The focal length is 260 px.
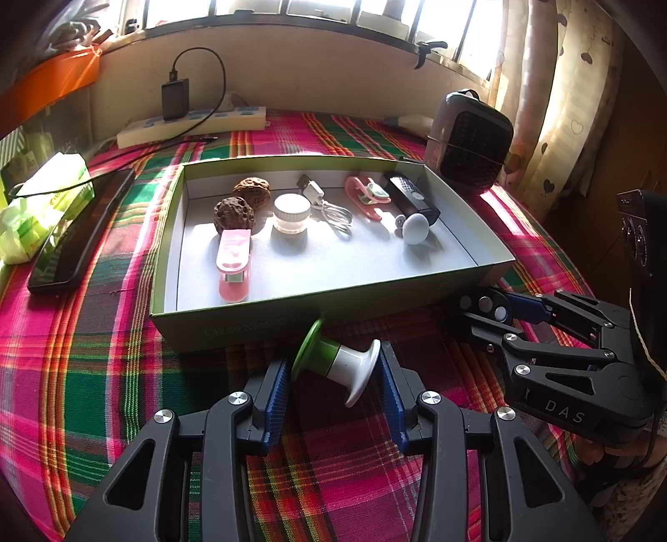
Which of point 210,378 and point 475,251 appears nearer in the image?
point 210,378

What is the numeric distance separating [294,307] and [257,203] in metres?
0.107

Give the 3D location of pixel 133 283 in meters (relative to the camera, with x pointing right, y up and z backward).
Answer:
(-0.133, 0.000, -0.134)

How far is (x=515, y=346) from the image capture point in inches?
3.97

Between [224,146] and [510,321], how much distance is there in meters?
0.356

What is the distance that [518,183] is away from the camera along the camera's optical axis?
422mm

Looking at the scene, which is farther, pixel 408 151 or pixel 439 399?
pixel 408 151

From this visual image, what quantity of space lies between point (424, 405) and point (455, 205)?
0.686ft

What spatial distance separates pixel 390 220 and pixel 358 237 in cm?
4.5

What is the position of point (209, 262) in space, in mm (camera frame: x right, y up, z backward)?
(-82, 14, -156)

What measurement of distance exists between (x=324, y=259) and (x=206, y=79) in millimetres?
466

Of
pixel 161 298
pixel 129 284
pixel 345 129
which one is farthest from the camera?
pixel 345 129

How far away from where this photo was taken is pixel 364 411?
11.8 cm

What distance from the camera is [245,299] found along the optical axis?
14.4 centimetres

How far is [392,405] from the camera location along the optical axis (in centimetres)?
8.1

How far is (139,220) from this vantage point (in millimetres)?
171

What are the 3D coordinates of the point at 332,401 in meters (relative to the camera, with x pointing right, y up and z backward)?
(0.000, -0.059, -0.119)

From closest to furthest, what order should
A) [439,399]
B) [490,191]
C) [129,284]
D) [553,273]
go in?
[439,399] < [129,284] < [553,273] < [490,191]

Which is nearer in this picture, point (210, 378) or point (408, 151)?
point (210, 378)

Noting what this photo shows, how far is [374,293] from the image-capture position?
128 mm

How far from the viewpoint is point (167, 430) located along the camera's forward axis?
57 mm

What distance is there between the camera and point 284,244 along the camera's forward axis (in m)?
0.180

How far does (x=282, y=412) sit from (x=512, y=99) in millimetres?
668
